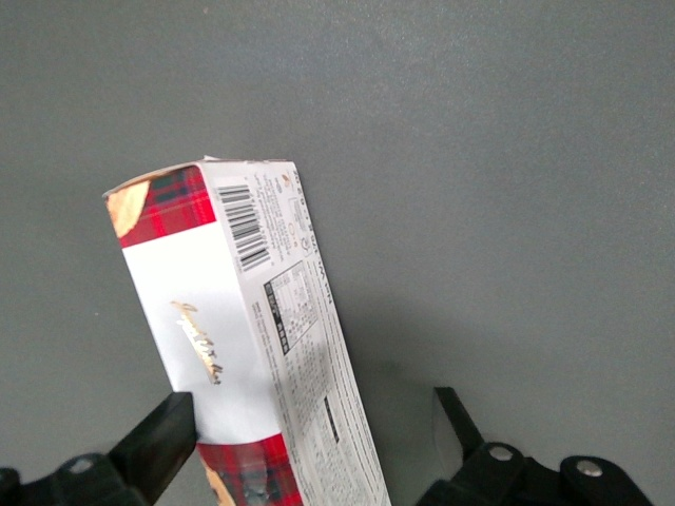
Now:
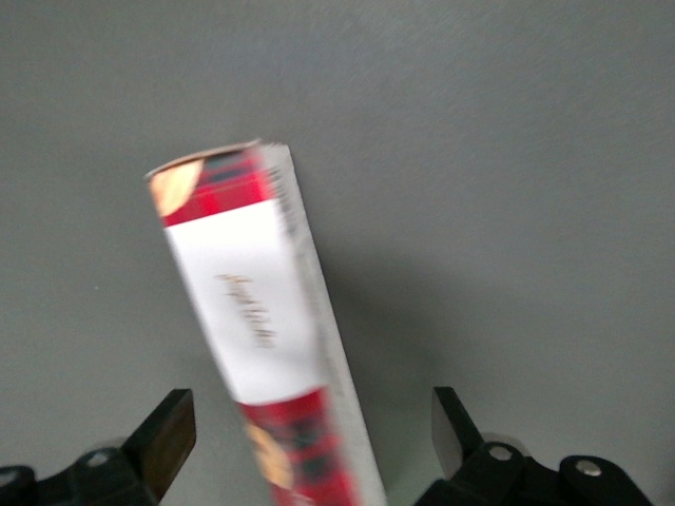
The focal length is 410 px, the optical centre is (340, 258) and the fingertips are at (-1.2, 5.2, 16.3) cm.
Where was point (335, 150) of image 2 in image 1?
[354, 166]
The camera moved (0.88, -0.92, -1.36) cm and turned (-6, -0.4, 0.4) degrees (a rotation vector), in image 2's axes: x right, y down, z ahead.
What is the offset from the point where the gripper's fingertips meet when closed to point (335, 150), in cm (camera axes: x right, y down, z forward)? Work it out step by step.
In image 1: (354, 166)
Lens distortion: small
Without the rotation = (354, 166) rotated by (6, 0.4, -0.4) degrees = (357, 120)
Disparity in y = 120 - 150 = -30 px
Pixels from centre = 120 - 258 = -138 px
Depth = (focal length * move down - pixels from centre * move ahead) / disparity = (410 * (-0.92) - (-138) * (-1.36)) / (-30) = (-377.2 - 187.68) / (-30) = -564.88 / (-30) = 18.8 cm
Right of the camera = (x - centre x) * depth / focal length = (335 - 340) * 18.8 / 410 = -0.2 cm
Down from the camera = (y - centre y) * depth / focal length = (150 - 258) * 18.8 / 410 = -5.0 cm
Offset = (right, down, depth) - fingertips = (-0.2, -5.0, 18.8) - (-1.2, 5.2, 16.3) = (1.0, -10.2, 2.5) cm
Would closing now pinch that exact spot? no
